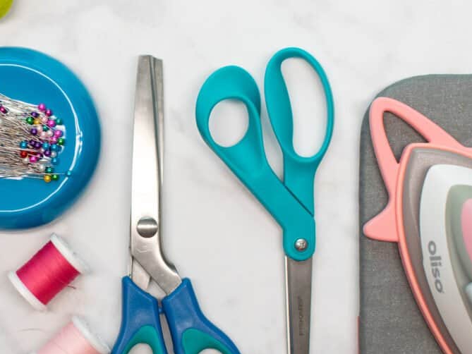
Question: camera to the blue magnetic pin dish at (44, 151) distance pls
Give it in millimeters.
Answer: About 607 millimeters.

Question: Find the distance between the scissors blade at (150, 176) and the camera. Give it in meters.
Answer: About 0.610 meters.

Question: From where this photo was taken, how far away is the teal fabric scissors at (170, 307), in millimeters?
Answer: About 608 millimeters.

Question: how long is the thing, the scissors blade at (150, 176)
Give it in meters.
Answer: About 0.128 meters.

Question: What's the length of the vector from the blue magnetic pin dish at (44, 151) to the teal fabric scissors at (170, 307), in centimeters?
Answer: About 11.1 centimeters.

